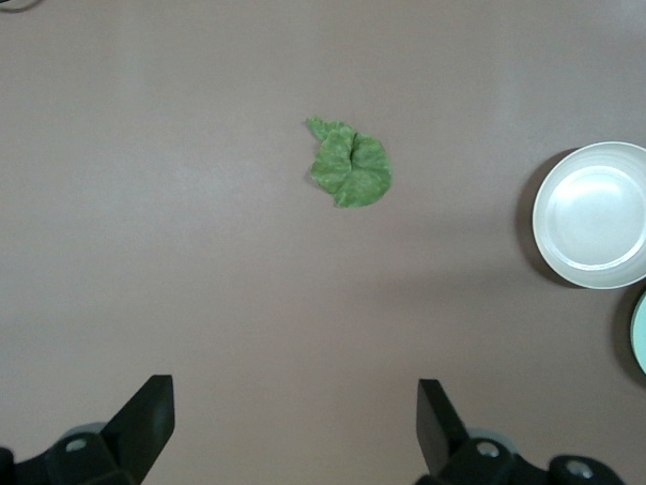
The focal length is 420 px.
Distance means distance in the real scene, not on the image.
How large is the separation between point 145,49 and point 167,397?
56.3 centimetres

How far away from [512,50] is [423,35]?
124 millimetres

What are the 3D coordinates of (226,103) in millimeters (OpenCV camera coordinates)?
(-134, -192, 572)

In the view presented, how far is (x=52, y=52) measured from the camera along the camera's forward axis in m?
0.57

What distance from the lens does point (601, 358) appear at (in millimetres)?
594

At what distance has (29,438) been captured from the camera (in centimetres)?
61.8

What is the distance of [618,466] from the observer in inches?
23.87

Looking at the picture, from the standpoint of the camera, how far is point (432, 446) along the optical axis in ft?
0.42

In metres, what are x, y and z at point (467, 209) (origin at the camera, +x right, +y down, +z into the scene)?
(0.202, -0.046, 0.579)

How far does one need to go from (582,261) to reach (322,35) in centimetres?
47.5

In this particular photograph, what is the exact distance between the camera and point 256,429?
2.006 ft

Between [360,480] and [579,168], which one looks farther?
[360,480]

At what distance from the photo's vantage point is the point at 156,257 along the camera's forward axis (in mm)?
592

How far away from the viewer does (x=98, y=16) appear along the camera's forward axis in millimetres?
564

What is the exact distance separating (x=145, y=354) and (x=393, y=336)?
1.187 feet

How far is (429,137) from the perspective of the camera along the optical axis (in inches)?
22.50

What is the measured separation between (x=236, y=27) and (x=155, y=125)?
0.18 metres

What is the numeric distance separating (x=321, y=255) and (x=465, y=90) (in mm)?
301

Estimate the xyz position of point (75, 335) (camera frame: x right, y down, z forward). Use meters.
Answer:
(-0.364, 0.137, 0.604)

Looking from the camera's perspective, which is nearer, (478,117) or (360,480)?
(478,117)
